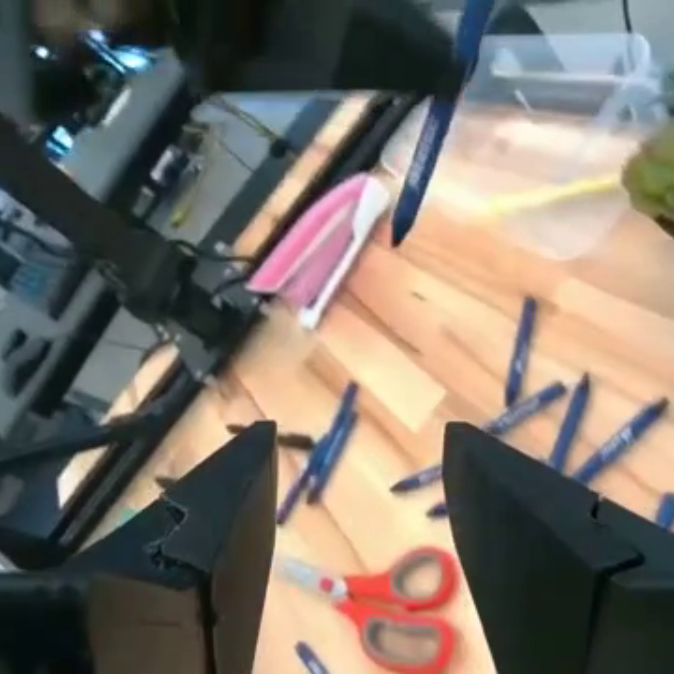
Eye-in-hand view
Input: If a caption for this image read 'the scissors at (409, 643) is on the left, the slim blue pen at (579, 401) is on the right', would the caption contain an error?
Output: no
Input: If the image were rotated 180 degrees, which side of the slim blue pen at (579, 401) would the scissors at (409, 643) be on, right or left?
Output: right
